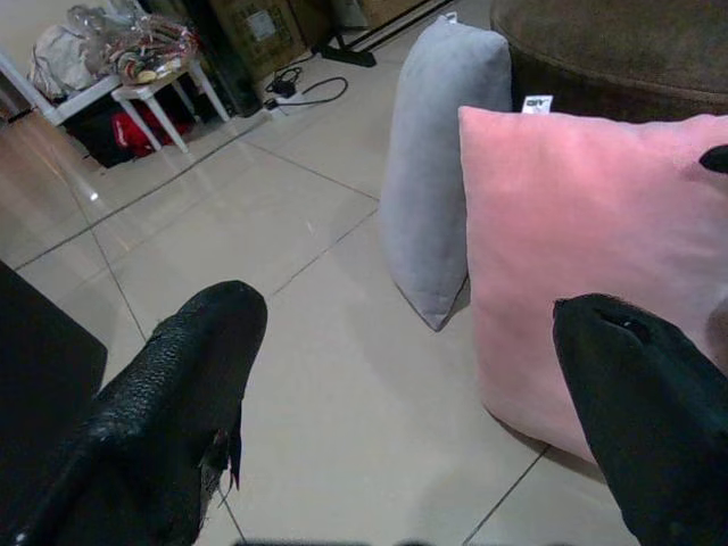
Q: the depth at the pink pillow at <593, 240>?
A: 38.3 cm
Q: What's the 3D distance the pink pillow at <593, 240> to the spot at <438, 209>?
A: 27.8 cm
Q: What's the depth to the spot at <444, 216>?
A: 64.3 cm
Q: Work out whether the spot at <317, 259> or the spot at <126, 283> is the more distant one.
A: the spot at <126, 283>
